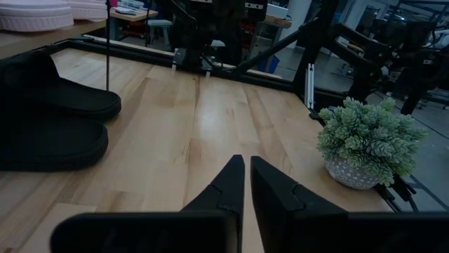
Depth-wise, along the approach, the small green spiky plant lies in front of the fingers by 8.2 inches.
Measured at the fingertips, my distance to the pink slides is 10.6 inches.
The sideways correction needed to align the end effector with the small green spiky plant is 7.8 inches to the right.
